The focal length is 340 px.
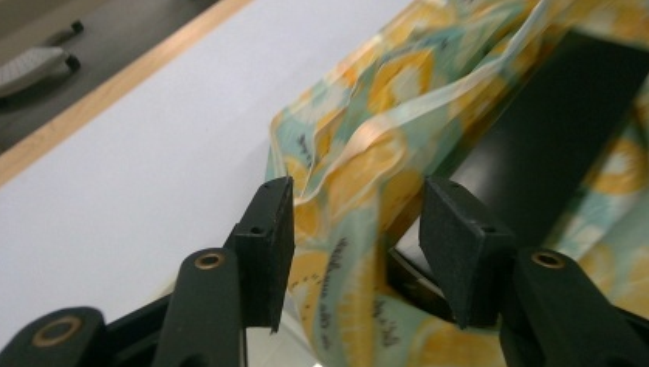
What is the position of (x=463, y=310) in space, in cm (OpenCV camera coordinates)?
(3.2, 2.9, 7.6)

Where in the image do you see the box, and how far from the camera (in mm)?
(559, 138), 164 mm

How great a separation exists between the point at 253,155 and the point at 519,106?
0.591ft

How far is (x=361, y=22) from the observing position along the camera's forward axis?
33.0cm

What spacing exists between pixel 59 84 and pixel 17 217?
152.6 centimetres

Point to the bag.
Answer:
(344,154)

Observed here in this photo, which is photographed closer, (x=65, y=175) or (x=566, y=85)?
(x=566, y=85)

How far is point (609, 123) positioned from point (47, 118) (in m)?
1.695

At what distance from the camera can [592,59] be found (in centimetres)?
18.8

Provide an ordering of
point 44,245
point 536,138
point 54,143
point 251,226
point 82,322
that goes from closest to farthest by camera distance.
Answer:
point 82,322 < point 251,226 < point 536,138 < point 44,245 < point 54,143

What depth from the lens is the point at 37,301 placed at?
22.2 centimetres

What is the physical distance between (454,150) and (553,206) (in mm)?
50

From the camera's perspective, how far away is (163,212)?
0.245m

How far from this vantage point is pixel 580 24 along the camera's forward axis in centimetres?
20.7

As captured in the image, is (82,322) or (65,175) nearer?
(82,322)

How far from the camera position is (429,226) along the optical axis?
98 mm

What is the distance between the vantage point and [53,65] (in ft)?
4.566

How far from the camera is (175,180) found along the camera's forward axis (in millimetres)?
260

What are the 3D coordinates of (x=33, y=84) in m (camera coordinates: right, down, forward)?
(-1.275, -0.434, 1.449)
